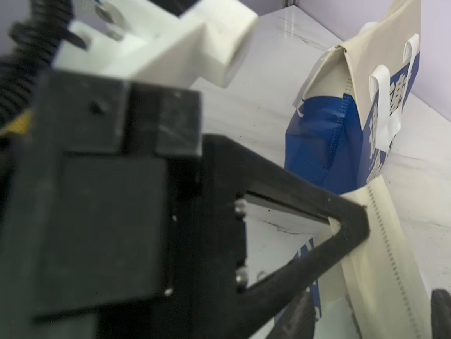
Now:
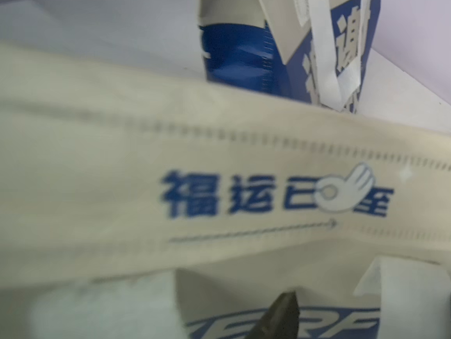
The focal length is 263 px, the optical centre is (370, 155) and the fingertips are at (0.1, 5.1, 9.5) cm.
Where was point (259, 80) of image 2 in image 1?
[332, 130]
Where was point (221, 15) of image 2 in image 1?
[318, 91]
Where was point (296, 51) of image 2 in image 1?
[368, 117]
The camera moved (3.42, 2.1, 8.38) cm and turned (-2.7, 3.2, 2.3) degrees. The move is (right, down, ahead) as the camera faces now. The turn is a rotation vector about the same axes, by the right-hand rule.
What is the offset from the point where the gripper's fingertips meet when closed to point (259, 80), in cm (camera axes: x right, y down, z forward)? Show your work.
Match in image 1: (332, 130)
Lens distortion: small
With the camera's turn undone = (332, 130) rotated by (2.7, -3.2, -2.3) degrees = (315, 119)
Disparity in x = 315 − 259 = 56 px
Pixels from centre = 315 − 370 = -55 px
Depth = (focal length × move right − pixels from centre × move ahead) ÷ disparity = (263 × 3.42 − (-55) × 8.38) ÷ 56 = (899.46 − (-460.9)) ÷ 56 = 1360.36 ÷ 56 = 24.3 cm
Right of the camera ≈ -10.2 cm
Down from the camera ≈ -6.5 cm
From the fingertips = (right, down, depth) − fingertips = (-10.2, -6.5, 24.3) − (0.1, 5.1, 9.5) = (-10.3, -11.6, 14.8) cm
Between the fingers? no
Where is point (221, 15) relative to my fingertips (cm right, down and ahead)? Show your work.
Match in image 1: (318, 91)
Lens distortion: small
With the camera's turn undone = (318, 91) rotated by (2.7, -3.2, -2.3) degrees = (299, 79)
Disparity in x = 299 − 221 = 78 px
Pixels from centre = 299 − 370 = -71 px
Depth = (focal length × move right − pixels from centre × move ahead) ÷ disparity = (263 × 3.42 − (-71) × 8.38) ÷ 78 = (899.46 − (-594.98)) ÷ 78 = 1494.44 ÷ 78 = 19.2 cm
Right of the camera ≈ -10.9 cm
Down from the camera ≈ -9.5 cm
From the fingertips = (right, down, depth) − fingertips = (-10.9, -9.5, 19.2) − (0.1, 5.1, 9.5) = (-11.0, -14.6, 9.7) cm
Between the fingers? no
